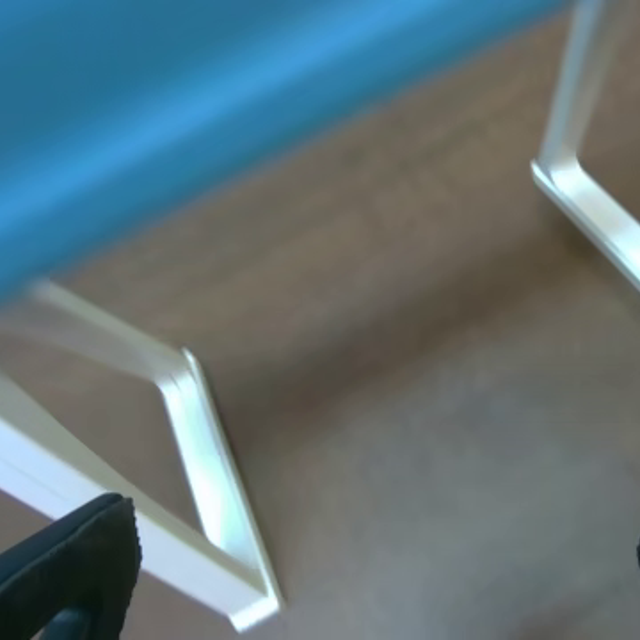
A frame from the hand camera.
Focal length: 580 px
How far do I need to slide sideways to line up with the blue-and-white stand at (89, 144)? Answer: left by 7.6 cm
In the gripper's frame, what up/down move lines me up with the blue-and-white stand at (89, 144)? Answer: up by 4.7 cm
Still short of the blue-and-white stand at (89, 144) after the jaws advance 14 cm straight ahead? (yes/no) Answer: no
